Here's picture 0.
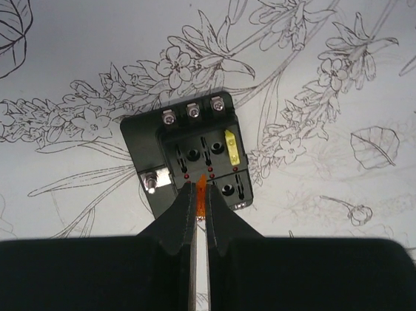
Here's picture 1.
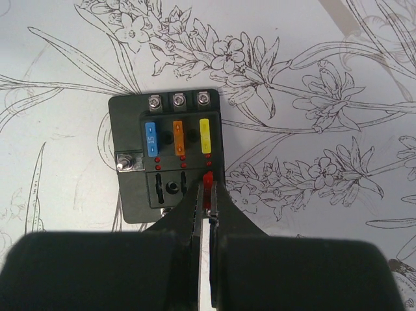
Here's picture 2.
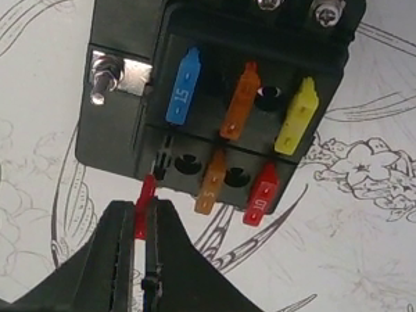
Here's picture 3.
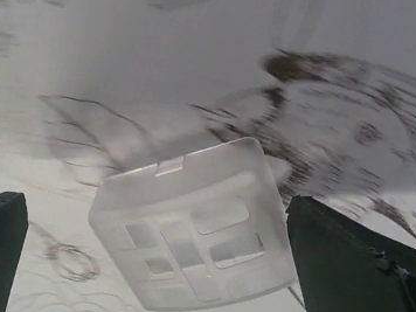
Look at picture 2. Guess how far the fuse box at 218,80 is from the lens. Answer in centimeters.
Around 14.3 cm.
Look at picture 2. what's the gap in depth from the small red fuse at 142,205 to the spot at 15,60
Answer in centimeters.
Around 3.3 cm.
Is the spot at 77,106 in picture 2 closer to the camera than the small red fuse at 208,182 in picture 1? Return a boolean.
False
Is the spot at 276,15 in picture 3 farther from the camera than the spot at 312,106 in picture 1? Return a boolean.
False
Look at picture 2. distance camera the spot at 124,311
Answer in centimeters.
Around 7.6 cm.
